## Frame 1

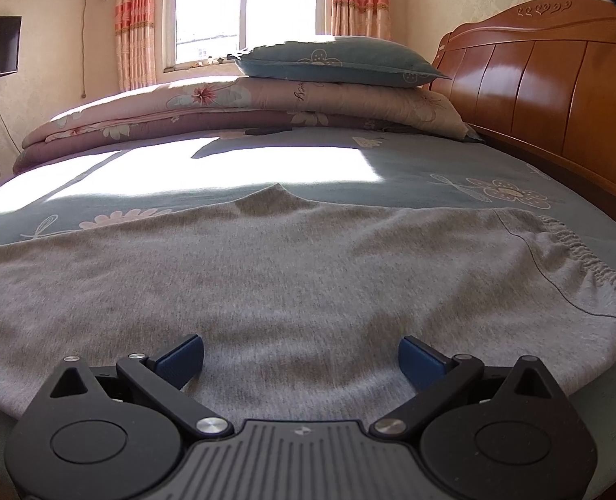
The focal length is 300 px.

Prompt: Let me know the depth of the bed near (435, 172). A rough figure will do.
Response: Approx. 494 millimeters

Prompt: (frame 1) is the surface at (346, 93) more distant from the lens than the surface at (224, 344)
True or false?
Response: True

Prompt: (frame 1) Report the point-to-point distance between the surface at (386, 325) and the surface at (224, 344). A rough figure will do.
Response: Approx. 87 millimeters

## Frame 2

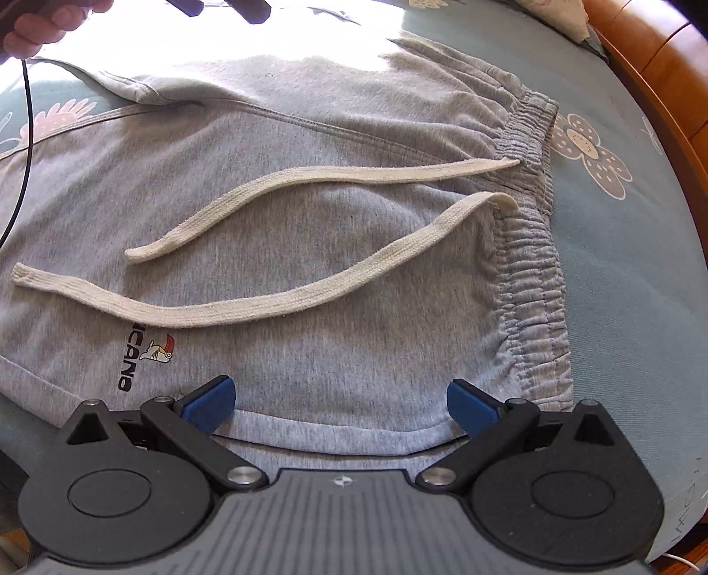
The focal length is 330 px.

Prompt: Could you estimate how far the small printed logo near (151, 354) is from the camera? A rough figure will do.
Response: Approx. 151 millimeters

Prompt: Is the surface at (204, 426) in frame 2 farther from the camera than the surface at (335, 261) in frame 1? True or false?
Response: False

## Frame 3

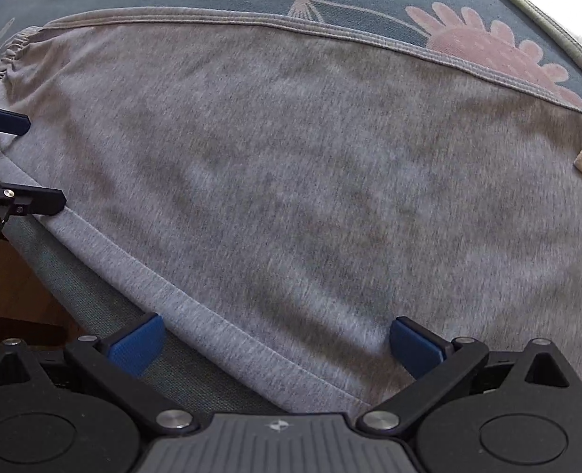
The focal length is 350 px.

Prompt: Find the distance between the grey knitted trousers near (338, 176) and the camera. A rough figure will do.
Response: Approx. 173 millimeters

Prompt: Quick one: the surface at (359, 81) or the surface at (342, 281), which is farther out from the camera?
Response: The surface at (359, 81)

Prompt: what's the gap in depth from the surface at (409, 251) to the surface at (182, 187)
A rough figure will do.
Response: Approx. 26 millimeters

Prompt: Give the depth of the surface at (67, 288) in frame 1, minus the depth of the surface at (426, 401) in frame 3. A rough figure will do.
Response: 130 millimeters

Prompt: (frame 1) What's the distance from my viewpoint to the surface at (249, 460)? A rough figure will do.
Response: Approx. 46 millimeters

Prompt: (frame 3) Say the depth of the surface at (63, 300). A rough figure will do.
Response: Approx. 182 millimeters

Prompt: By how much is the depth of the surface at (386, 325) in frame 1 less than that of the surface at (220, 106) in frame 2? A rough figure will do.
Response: 54 millimeters

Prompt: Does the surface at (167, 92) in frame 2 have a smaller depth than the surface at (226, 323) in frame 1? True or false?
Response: False

